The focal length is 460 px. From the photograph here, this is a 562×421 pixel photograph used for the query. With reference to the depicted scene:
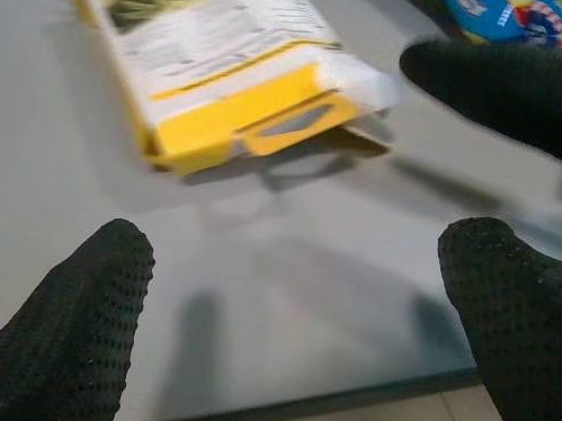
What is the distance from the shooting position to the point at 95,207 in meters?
0.181

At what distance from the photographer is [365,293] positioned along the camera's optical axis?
0.166 metres

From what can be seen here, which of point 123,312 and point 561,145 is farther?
point 561,145

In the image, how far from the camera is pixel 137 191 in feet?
0.620

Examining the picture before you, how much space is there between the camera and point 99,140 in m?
0.210

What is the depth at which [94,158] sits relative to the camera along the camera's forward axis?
0.201 m

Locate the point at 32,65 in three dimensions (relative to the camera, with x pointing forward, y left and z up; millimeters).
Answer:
(246, 138, 80)

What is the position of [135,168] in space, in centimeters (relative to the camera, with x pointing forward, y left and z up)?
(19.9, 6.4, 1.9)

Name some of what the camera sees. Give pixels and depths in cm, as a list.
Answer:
- carton (222, 43): 20.6 cm

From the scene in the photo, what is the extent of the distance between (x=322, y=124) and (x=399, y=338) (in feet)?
0.292

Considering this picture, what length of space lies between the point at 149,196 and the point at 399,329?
0.110 metres

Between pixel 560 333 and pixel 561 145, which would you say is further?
pixel 561 145

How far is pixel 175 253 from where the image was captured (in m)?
0.169

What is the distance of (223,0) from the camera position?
22.4 cm

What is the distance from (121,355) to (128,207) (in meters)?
0.113

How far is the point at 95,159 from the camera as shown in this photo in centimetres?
20.0

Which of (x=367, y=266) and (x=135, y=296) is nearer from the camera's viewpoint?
(x=135, y=296)

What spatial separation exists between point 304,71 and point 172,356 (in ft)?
0.411
